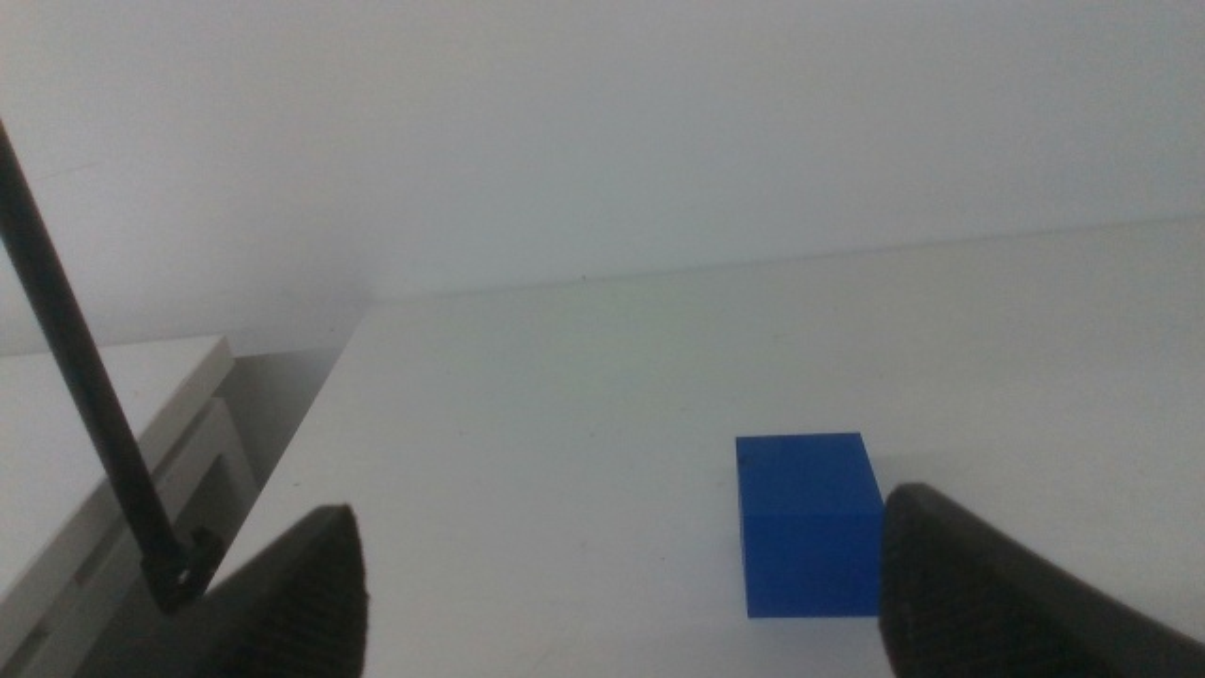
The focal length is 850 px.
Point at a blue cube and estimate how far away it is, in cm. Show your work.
Pixel: (810, 488)
Edge pixels: (807, 436), (815, 617)
Apparent span = √((815 − 807)² + (617 − 436)²) = 181 px
Actual span ≈ 6.9 cm
Distance = focal length × actual span ÷ apparent span = 850 × 6.9 ÷ 181 = 32.4 cm
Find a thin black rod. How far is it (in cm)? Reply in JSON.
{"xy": [23, 228], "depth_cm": 37.7}
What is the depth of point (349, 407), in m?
0.530
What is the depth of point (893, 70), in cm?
57.8
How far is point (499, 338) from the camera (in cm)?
59.0
